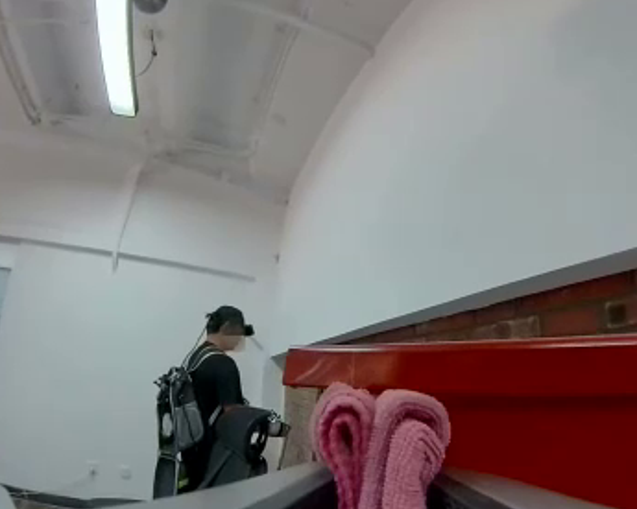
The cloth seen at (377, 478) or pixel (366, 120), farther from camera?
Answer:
pixel (366, 120)
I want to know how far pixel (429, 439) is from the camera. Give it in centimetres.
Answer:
6.6
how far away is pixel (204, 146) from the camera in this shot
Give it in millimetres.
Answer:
2721
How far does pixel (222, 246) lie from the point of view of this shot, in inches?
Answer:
106.7
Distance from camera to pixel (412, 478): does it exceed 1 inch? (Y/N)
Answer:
Y
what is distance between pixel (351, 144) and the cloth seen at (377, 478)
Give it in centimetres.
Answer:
155.7
